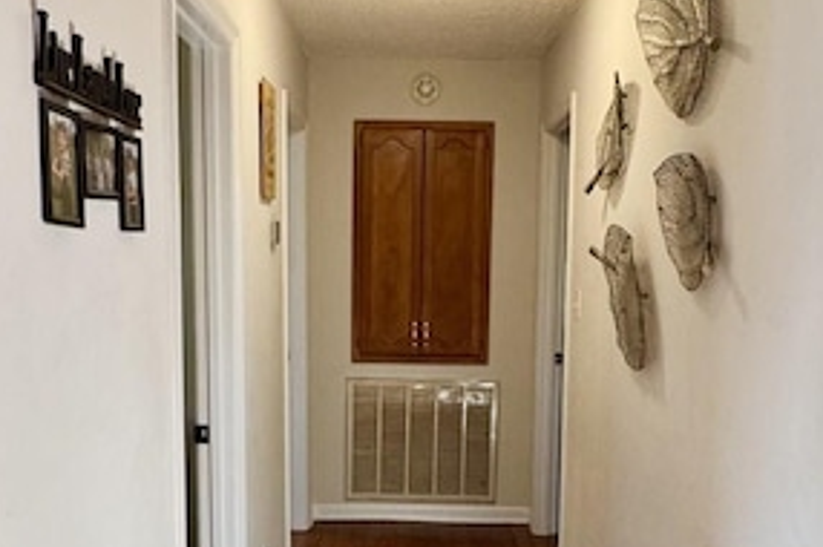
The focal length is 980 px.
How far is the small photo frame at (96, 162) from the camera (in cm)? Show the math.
Edge pixels: (97, 124), (101, 200)
Physical size ≈ 11.8 cm
Apparent size = √((101 − 97)² + (200 − 124)²) = 76 px
Depth = focal length × physical size / apparent size = 980 × 11.8 / 76 = 152.2 cm
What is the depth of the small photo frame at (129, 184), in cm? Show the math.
Edge pixels: (129, 136), (132, 233)
Physical size ≈ 16.7 cm
Apparent size = √((132 − 129)² + (233 − 136)²) = 97 px
Depth = focal length × physical size / apparent size = 980 × 16.7 / 97 = 168.7 cm
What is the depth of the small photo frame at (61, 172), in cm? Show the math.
Edge pixels: (60, 108), (63, 228)
Physical size ≈ 16.6 cm
Apparent size = √((63 − 60)² + (228 − 108)²) = 120 px
Depth = focal length × physical size / apparent size = 980 × 16.6 / 120 = 135.6 cm
